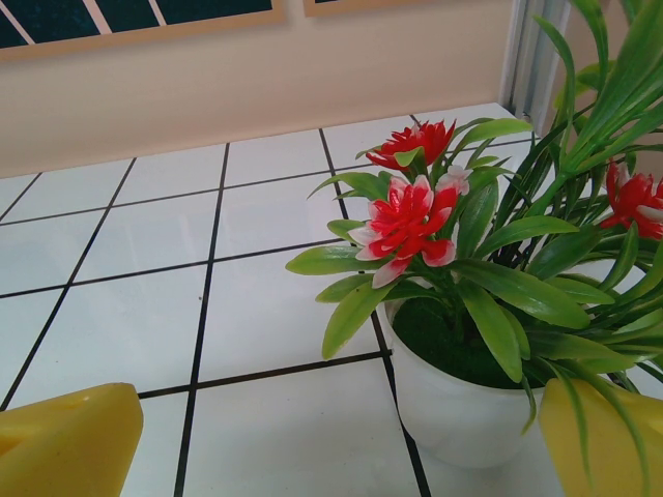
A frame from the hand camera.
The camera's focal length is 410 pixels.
- Would you say pixel column 625, row 406 sits under 2 inches away from the camera? Write 1 for yes and 0 for no.
- 0
- What is the distance between pixel column 517, row 447 and pixel column 112, row 279, measured point to point in inches?
- 10.3 inches
- I want the depth gap: how far behind pixel column 112, row 279 is pixel column 148, row 168 in inches?
- 5.1 inches
- I'd like the distance from the camera to pixel column 517, row 447. Measure in inches.
- 6.2 inches
- Say the depth of pixel column 466, row 451. Measure in inches.
- 6.1 inches
- What is the distance between pixel column 625, row 406 and pixel column 177, row 126, measured point to point in inches?
- 18.7 inches
